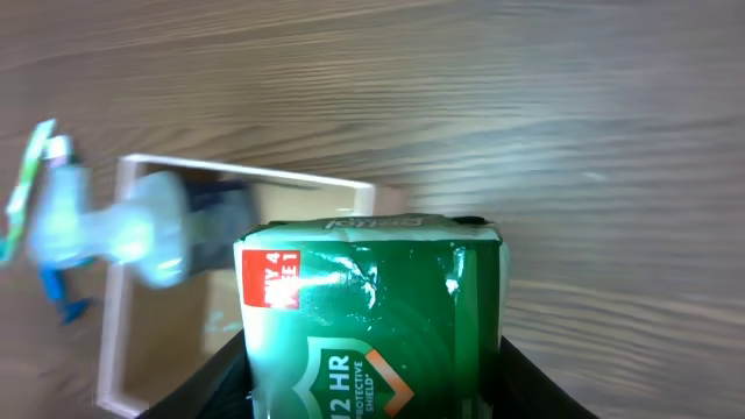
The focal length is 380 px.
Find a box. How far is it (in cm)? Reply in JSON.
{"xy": [169, 325], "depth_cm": 32.4}
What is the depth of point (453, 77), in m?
0.299
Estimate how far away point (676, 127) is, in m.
0.252
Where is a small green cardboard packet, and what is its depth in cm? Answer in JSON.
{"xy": [374, 291], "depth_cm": 7.0}
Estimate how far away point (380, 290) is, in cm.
6.9
